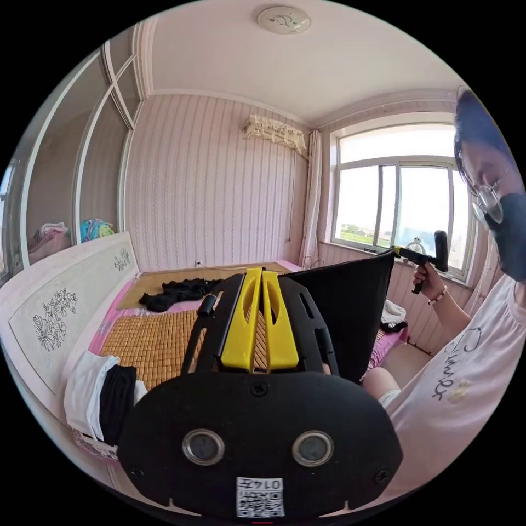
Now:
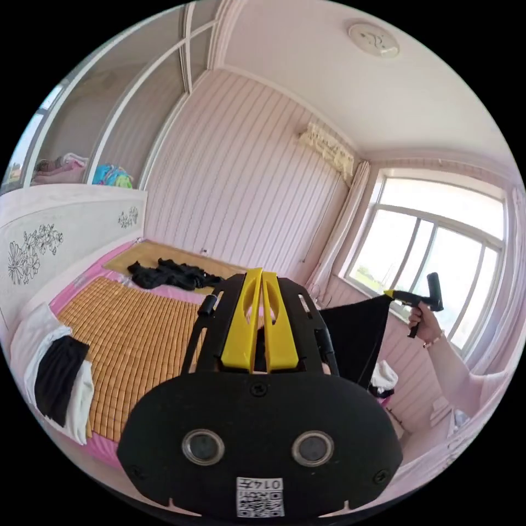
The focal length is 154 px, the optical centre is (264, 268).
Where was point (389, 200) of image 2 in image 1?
[348, 158]
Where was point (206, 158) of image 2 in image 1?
[169, 181]
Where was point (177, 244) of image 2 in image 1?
[172, 266]
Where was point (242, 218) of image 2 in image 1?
[220, 222]
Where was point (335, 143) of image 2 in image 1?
[280, 125]
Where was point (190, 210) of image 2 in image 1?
[172, 232]
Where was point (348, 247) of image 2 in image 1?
[325, 214]
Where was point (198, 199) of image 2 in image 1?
[176, 220]
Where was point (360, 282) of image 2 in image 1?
[348, 241]
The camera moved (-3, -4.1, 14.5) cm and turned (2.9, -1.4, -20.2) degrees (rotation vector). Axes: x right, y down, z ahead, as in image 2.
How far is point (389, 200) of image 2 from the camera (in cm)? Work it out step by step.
In image 1: (348, 158)
Lens distortion: too large to triangulate
Depth by eye: about 189.4 cm
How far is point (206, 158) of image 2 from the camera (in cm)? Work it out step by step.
In image 1: (169, 181)
Lens distortion: too large to triangulate
Depth by eye: about 147.1 cm
